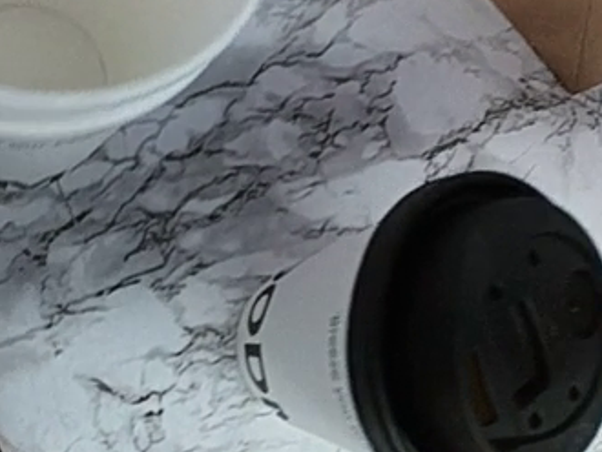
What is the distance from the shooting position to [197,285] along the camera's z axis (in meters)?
0.229

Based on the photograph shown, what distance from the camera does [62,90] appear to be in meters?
0.197

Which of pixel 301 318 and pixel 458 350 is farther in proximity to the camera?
pixel 301 318

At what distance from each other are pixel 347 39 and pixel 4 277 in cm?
18.5

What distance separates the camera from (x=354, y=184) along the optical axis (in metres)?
0.269

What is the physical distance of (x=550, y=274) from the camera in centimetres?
14.4

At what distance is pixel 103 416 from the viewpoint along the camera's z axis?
0.203 metres

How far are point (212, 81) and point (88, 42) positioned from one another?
0.059 metres

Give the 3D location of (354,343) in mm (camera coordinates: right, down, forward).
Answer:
(12, 26, 132)

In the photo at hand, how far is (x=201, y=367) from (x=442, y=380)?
0.120m

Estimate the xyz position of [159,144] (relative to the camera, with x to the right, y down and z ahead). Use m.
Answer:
(-0.054, -0.031, 0.230)

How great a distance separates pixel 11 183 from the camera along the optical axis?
201 millimetres

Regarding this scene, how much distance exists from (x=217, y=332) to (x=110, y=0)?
0.125m

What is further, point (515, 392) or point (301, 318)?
point (301, 318)

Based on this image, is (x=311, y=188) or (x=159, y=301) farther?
(x=311, y=188)

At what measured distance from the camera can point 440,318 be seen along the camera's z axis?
0.128m

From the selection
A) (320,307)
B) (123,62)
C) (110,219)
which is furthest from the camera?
(110,219)

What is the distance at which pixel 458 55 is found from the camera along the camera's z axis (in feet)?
1.038

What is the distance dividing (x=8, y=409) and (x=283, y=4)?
0.203m

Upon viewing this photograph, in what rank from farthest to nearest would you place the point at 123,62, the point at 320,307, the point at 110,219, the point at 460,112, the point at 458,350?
the point at 460,112, the point at 110,219, the point at 123,62, the point at 320,307, the point at 458,350

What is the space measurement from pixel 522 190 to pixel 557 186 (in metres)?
0.202

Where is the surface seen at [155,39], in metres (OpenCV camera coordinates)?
(-0.040, -0.051, 0.160)

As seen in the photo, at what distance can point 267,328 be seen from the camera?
0.633 feet
